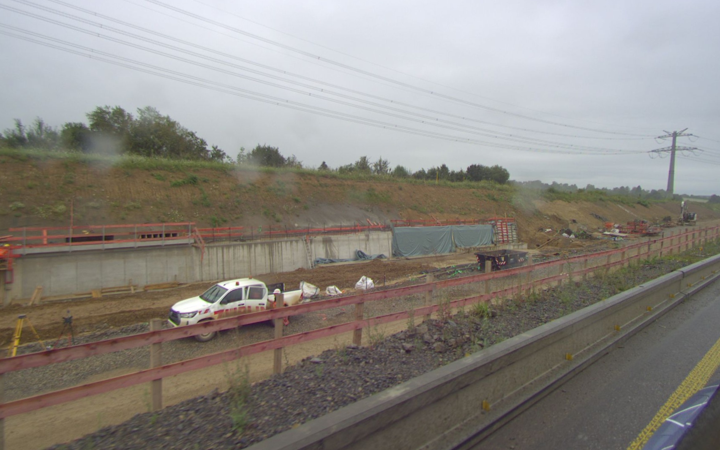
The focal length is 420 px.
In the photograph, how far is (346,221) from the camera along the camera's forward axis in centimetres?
4171

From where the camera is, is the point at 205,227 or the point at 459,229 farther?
the point at 459,229

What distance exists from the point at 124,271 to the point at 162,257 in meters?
2.38

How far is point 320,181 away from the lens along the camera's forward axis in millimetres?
45829

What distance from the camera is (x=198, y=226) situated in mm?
32044

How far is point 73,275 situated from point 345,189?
2839cm

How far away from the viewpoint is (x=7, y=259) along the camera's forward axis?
2169 centimetres

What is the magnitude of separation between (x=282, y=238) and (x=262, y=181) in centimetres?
946

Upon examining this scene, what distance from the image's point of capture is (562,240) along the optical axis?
58172mm

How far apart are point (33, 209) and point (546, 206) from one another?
72.1 m

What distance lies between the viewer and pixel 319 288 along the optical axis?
24.1m

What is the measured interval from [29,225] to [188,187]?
12.0 meters

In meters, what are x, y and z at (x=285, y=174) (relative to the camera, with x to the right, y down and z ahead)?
(-7.94, -5.16, 44.01)

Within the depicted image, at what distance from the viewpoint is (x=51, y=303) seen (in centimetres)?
1985

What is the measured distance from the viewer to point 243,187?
38.8 meters

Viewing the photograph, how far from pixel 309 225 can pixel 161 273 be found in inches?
554

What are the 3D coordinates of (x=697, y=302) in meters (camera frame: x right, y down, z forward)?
(5.66, 1.24, 7.33)

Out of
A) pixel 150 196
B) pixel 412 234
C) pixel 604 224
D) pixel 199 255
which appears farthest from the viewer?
pixel 604 224

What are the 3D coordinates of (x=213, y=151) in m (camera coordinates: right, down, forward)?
(-19.74, -9.46, 55.41)

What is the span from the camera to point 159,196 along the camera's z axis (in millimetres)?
32784

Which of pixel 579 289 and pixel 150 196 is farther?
pixel 150 196

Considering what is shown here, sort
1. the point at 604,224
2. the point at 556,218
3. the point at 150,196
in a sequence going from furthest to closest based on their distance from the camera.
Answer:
the point at 604,224
the point at 556,218
the point at 150,196

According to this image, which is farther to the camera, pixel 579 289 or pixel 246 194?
pixel 246 194
